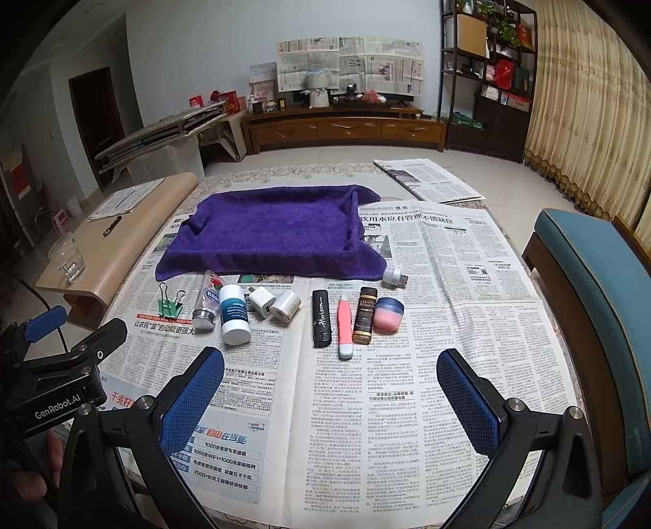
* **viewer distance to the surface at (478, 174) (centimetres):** 166
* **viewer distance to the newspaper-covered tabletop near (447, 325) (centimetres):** 30
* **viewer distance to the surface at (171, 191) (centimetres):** 56
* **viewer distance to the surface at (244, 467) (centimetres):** 19
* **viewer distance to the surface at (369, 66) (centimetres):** 156
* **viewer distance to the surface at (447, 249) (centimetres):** 39
